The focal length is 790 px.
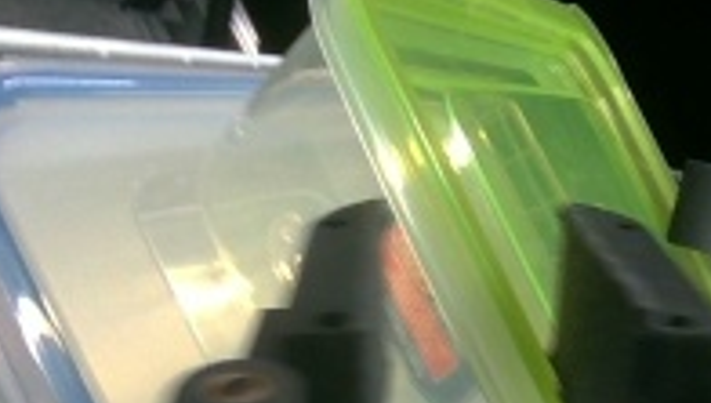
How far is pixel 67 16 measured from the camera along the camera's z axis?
5.097 ft

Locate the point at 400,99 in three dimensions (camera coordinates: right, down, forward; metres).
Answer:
(0.008, -0.016, 0.133)

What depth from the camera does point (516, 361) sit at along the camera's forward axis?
123 millimetres

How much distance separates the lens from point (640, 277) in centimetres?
9.2

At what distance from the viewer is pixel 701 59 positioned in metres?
1.194

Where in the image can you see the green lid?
(506,165)

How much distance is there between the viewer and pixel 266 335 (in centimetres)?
8.6

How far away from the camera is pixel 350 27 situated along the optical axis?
0.140m

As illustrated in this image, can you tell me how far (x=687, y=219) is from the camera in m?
0.211

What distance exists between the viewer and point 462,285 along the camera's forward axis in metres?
0.127

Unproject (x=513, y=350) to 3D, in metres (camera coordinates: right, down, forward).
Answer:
(0.026, 0.024, 0.123)
